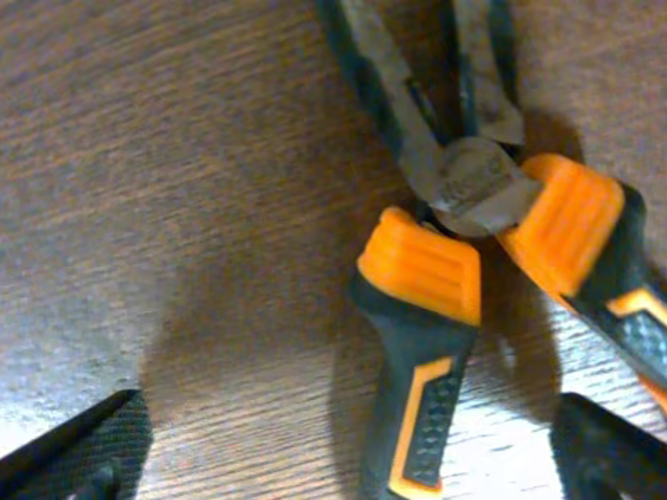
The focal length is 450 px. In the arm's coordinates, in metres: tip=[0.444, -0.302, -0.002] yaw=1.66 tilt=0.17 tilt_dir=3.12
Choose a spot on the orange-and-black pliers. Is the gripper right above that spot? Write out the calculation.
Orange-and-black pliers: at (563, 214)
Going straight down, the gripper lands at: (343, 403)
Gap right in the picture ≈ 0.033 m
Gap up in the picture ≈ 0.045 m
Picture right, in the arm's axes = (cos(yaw), sin(yaw)) = (cos(1.66), sin(1.66)) = (-0.089, 0.996)
Picture up, in the arm's axes = (-sin(yaw), cos(yaw)) = (-0.996, -0.089)
Move = gap right × picture right + gap up × picture up = 0.033 × (-0.089, 0.996) + 0.045 × (-0.996, -0.089) = (-0.048, 0.029) m
Target = tip + move = (0.444, -0.302) + (-0.048, 0.029) = (0.396, -0.273) m
Length of the move = √((-0.048)² + 0.029²) = 0.056 m
Lined up (within 0.02 m)? 0.056 ≥ 0.02, so no
